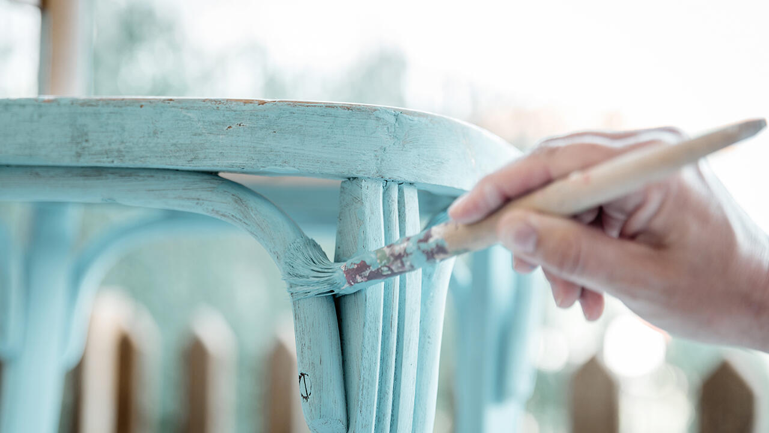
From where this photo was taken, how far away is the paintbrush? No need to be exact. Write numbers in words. Thirty-one centimetres
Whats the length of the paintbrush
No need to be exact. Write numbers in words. Twenty centimetres
